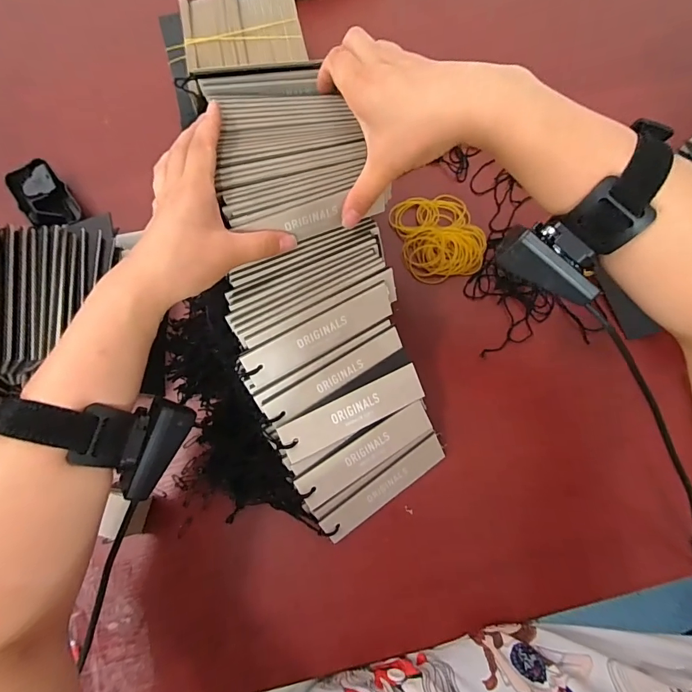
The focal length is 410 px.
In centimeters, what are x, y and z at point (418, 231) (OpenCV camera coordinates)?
(8.2, -12.8, 45.5)

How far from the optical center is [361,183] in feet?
0.964

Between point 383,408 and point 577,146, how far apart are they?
22.4 centimetres

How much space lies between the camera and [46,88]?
1.974 ft

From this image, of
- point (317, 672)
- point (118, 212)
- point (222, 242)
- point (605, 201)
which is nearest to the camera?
point (605, 201)

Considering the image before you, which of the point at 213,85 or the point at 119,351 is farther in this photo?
the point at 213,85

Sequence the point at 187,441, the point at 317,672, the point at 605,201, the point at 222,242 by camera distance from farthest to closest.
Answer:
the point at 187,441
the point at 317,672
the point at 222,242
the point at 605,201

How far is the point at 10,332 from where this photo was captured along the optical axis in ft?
1.065

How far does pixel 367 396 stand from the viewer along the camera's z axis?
339 mm

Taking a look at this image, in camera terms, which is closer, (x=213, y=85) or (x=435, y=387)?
(x=213, y=85)

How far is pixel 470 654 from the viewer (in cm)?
28.7

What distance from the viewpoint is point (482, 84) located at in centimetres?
23.3

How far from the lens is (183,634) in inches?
13.37

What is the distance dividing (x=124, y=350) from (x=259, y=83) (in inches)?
9.81

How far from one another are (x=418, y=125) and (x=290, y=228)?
0.385 feet

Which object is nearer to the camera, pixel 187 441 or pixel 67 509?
pixel 67 509

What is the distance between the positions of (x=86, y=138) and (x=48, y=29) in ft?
1.028

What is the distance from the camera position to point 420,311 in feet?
1.425

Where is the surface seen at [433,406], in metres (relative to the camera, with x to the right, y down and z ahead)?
(0.088, 0.061, 0.404)

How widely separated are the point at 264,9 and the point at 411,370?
1.190 ft

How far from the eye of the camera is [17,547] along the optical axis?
0.212 metres

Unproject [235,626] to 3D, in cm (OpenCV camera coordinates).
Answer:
(-9.3, 23.6, 34.1)

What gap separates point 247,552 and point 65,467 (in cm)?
18.6
